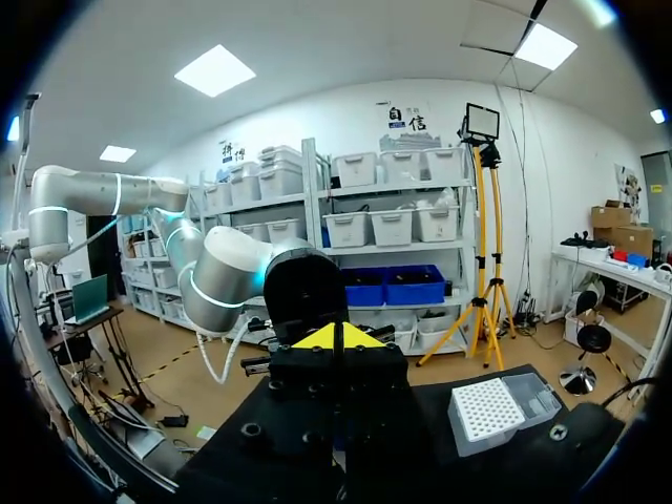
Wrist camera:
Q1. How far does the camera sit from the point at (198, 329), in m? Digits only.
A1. 0.27

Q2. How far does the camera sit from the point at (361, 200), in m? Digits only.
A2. 1.94

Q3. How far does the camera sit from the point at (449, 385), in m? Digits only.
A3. 0.37

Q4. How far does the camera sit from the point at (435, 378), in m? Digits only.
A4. 1.28

